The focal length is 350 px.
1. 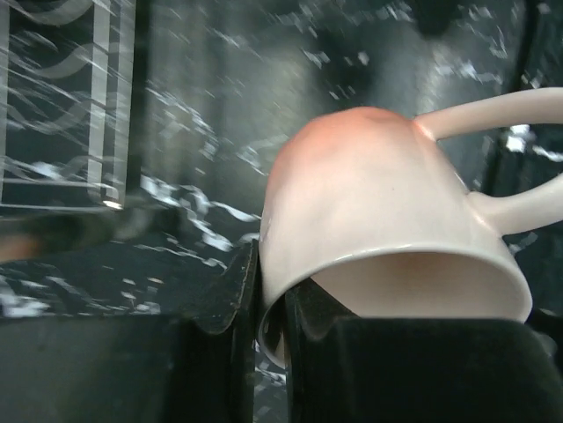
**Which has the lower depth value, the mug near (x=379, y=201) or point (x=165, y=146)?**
mug near (x=379, y=201)

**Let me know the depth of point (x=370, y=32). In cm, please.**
25.2

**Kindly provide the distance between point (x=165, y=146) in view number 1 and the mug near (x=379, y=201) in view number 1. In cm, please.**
22.5

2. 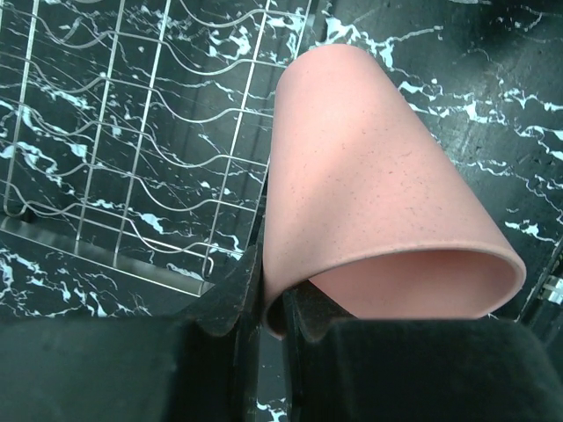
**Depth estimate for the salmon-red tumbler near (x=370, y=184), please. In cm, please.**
10.2

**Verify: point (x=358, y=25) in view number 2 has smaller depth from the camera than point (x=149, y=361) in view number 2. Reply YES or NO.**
NO

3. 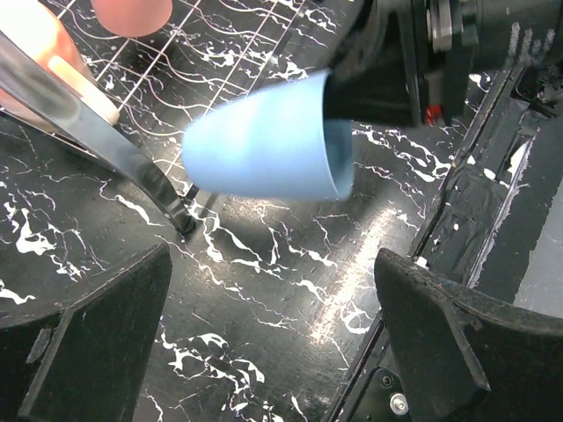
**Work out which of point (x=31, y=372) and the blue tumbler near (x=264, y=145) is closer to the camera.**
point (x=31, y=372)

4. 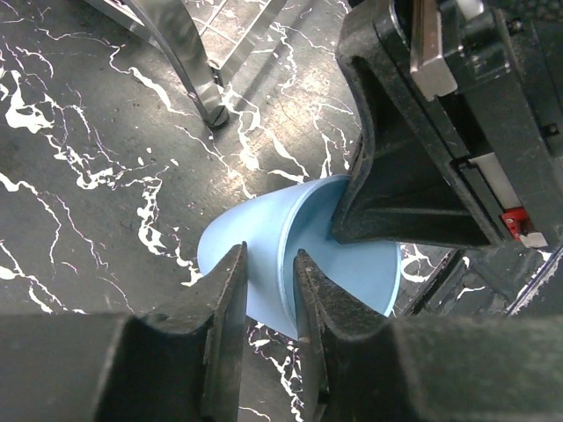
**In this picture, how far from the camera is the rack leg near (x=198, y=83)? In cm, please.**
21.5

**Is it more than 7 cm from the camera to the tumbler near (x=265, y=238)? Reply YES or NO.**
YES

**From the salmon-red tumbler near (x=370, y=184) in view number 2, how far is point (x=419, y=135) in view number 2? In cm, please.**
3.5

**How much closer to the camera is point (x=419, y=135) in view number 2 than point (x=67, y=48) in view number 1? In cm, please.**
16.8

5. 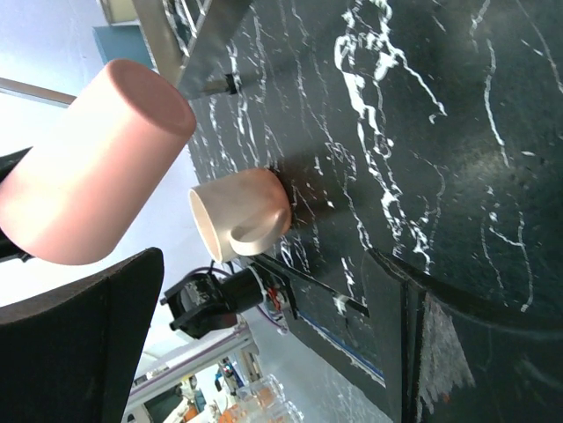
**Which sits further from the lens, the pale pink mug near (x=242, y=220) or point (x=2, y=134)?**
point (x=2, y=134)

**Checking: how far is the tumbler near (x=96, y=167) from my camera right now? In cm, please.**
20.0

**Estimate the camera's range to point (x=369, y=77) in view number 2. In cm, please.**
14.9

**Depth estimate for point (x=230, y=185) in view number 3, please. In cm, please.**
22.3

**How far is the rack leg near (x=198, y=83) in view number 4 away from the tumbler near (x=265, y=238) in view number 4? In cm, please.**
12.4

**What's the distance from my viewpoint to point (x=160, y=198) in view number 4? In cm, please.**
29.1

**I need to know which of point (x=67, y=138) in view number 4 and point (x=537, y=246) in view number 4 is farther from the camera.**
point (x=67, y=138) in view number 4

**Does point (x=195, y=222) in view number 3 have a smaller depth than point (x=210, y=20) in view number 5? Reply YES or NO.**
NO

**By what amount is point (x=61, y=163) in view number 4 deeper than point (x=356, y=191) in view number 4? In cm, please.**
14.5

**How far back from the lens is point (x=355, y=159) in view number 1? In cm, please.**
10.8

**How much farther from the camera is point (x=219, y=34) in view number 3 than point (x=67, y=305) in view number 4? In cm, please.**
17.4

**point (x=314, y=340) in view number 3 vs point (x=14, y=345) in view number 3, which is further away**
point (x=314, y=340) in view number 3

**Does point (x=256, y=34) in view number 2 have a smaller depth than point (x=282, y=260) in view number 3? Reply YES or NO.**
YES

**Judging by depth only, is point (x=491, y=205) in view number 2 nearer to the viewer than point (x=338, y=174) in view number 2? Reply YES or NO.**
NO

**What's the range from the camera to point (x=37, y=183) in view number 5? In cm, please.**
20.9

